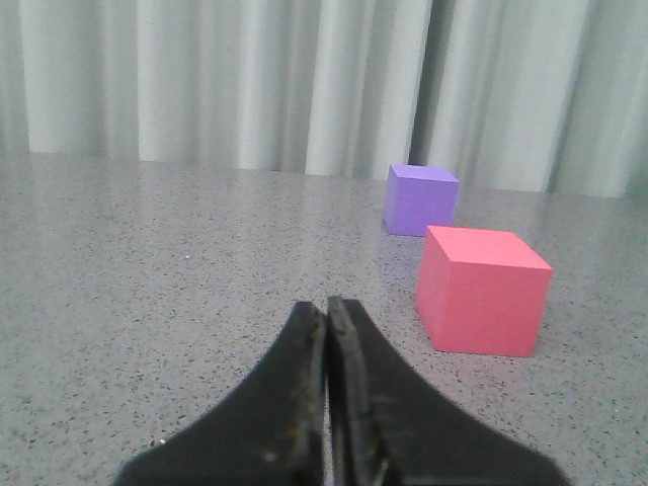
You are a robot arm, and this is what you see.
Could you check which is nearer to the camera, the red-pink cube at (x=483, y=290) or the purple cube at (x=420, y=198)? The red-pink cube.
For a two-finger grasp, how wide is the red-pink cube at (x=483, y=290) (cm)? Approx. 8.3 cm.
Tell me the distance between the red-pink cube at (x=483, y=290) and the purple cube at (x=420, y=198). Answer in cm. Approx. 20.4 cm.
